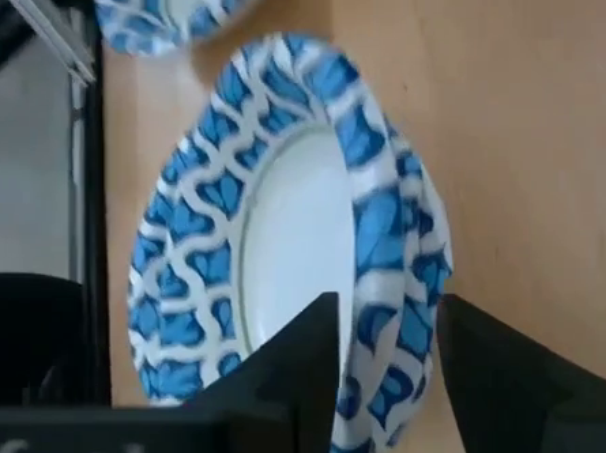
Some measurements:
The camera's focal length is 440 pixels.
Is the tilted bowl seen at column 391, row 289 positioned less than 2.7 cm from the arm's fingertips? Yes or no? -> Yes.
